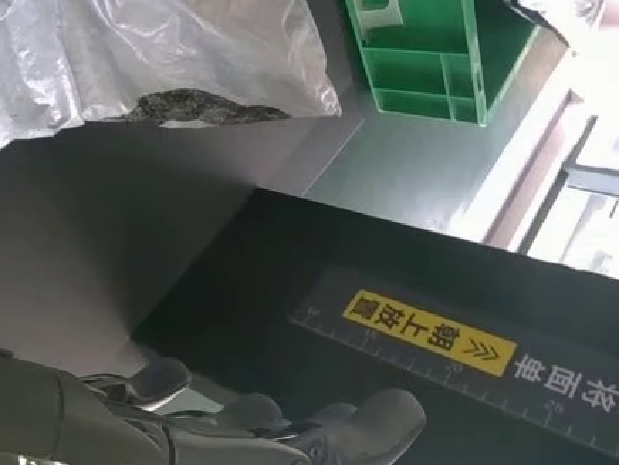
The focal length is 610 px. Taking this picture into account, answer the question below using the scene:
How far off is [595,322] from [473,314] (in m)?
0.052

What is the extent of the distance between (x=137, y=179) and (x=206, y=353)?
0.331 ft

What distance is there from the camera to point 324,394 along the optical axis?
29.3cm

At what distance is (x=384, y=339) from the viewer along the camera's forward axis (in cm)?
30.6

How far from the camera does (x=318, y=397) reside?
0.960 feet

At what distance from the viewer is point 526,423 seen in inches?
10.28

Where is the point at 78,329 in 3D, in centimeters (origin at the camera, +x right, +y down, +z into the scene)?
(-12.4, 5.2, 31.6)

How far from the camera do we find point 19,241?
0.273m

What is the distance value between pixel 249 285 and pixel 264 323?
3.0 cm

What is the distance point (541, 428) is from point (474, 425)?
2.6 centimetres

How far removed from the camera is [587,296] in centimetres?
29.4

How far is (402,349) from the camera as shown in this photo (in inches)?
11.77

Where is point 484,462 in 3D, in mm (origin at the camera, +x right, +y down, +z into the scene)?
(71, 95, 254)

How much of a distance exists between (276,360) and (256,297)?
0.044m

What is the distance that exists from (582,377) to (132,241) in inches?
9.08

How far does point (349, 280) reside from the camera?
0.335 metres

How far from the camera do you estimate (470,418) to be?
10.55 inches

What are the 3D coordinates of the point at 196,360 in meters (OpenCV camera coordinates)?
(-0.062, 0.069, 0.325)
